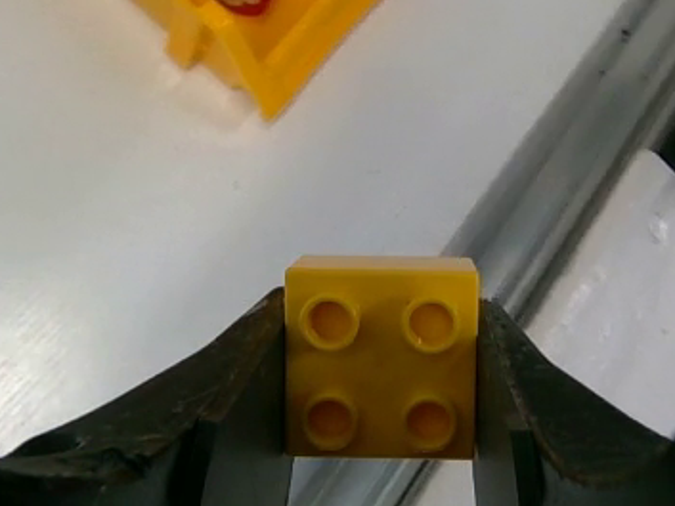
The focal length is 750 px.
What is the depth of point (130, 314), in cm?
35.8
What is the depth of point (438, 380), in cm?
12.1
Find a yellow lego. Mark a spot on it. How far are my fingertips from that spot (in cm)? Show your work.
Where the fingertips would meet: at (384, 312), depth ≈ 14.9 cm
Yellow lego: at (383, 327), depth ≈ 12.0 cm
Forward = object depth - fingertip depth = 12.0 - 14.9 = -2.9 cm
Right of the fingertips ≈ 0.1 cm
Down from the fingertips ≈ -0.1 cm
Straight-line distance = √(forward² + right² + down²) = √((-2.9)² + 0.1² + (-0.1)²) = 2.9 cm
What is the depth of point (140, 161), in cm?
37.0
